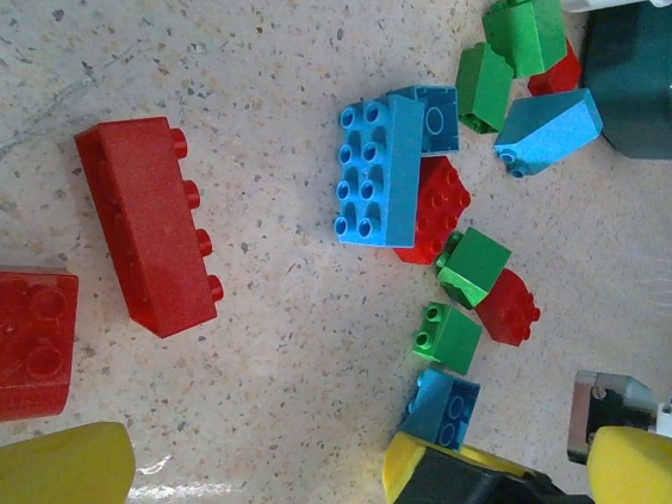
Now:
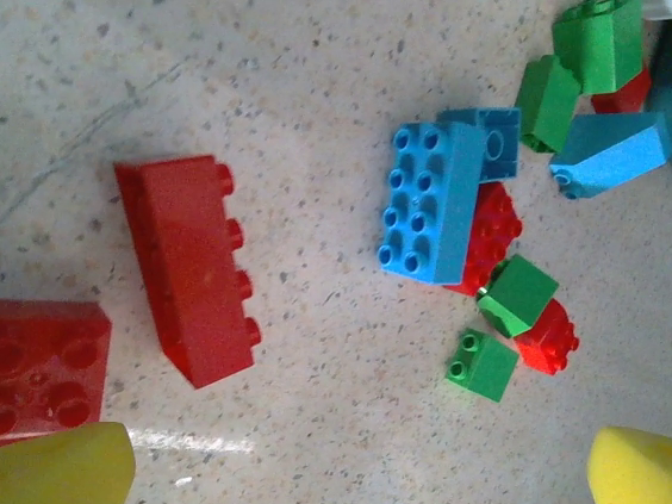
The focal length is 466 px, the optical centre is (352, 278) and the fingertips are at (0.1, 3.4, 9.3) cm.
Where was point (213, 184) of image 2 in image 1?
[167, 145]
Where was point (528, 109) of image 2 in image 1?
[466, 90]
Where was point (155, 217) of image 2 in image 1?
[114, 176]
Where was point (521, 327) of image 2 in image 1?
[479, 294]
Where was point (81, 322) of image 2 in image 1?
[49, 275]
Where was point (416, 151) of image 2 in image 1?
[361, 127]
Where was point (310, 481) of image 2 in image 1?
[286, 452]
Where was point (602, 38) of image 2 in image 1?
[527, 24]
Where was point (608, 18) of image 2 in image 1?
[529, 6]
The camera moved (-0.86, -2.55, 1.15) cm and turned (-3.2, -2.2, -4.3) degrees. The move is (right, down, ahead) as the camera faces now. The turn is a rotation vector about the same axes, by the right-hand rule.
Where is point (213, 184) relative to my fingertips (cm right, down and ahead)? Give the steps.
Same point in image 1: (167, 145)
Lens distortion: small
Without the rotation = (167, 145) rotated by (3.2, 2.2, 4.3) degrees = (196, 105)
Disparity in y = 105 - 184 = -79 px
Pixels from centre = 105 - 278 = -173 px
Depth = (focal length * move down - pixels from centre * move ahead) / disparity = (466 * (-2.55) - (-173) * 1.15) / (-79) = (-1188.3 - (-198.95)) / (-79) = -989.35 / (-79) = 12.5 cm
Right of the camera = (x - centre x) * depth / focal length = (213 - 352) * 12.5 / 466 = -3.7 cm
Down from the camera = (y - centre y) * depth / focal length = (184 - 278) * 12.5 / 466 = -2.5 cm
From the fingertips = (right, down, depth) - fingertips = (-3.7, -2.5, 12.5) - (0.1, 3.4, 9.3) = (-3.8, -5.9, 3.2) cm
Between the fingers? no
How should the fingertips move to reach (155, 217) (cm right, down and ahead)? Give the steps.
Same point in image 1: (114, 176)
Lens distortion: small
Without the rotation = (114, 176) rotated by (3.2, 2.2, 4.3) degrees = (142, 134)
Disparity in y = 134 - 217 = -83 px
Pixels from centre = 134 - 278 = -144 px
Depth = (focal length * move down - pixels from centre * move ahead) / disparity = (466 * (-2.55) - (-144) * 1.15) / (-83) = (-1188.3 - (-165.6)) / (-83) = -1022.7 / (-83) = 12.3 cm
Right of the camera = (x - centre x) * depth / focal length = (155 - 352) * 12.3 / 466 = -5.2 cm
Down from the camera = (y - centre y) * depth / focal length = (217 - 278) * 12.3 / 466 = -1.6 cm
From the fingertips = (right, down, depth) - fingertips = (-5.2, -1.6, 12.3) - (0.1, 3.4, 9.3) = (-5.3, -5.0, 3.0) cm
Between the fingers? no
